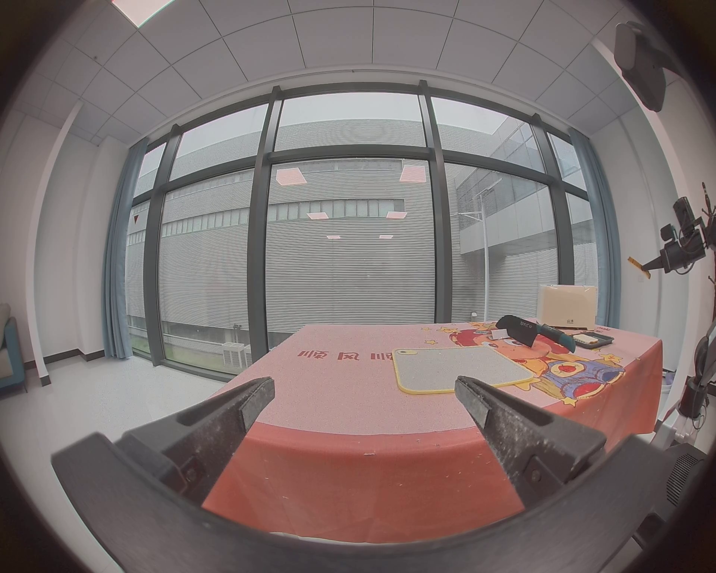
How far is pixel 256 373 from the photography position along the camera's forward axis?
33.3 centimetres

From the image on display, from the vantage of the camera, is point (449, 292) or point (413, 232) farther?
point (413, 232)

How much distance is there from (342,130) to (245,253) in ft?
4.611

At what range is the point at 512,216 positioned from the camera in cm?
144.3

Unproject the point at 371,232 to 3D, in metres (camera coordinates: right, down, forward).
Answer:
(0.113, -0.419, 1.530)

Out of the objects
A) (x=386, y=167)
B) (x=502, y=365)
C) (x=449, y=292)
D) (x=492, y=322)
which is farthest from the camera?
(x=386, y=167)

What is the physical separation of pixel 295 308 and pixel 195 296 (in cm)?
107.6

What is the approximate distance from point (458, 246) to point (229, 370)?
7.692 feet

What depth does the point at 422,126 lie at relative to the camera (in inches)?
57.87

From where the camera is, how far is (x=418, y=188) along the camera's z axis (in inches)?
58.95

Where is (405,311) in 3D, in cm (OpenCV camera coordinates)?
(38.8, 20.9, 153.2)

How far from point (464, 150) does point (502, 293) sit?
134.3cm

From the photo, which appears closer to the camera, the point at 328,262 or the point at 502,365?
the point at 502,365

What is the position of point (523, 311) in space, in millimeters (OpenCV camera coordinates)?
(1552, 243, 1471)

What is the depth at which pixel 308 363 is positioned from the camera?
0.397 m

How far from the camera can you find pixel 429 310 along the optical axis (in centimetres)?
152.0

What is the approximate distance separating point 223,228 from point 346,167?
1239mm

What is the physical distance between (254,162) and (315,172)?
1.882 feet

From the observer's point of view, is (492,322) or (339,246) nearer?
(492,322)

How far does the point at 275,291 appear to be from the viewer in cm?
156.6

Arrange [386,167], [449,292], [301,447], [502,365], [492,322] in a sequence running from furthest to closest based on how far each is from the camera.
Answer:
[386,167] → [449,292] → [492,322] → [502,365] → [301,447]

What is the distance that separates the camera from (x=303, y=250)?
1553 millimetres

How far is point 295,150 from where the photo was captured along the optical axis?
144.2cm
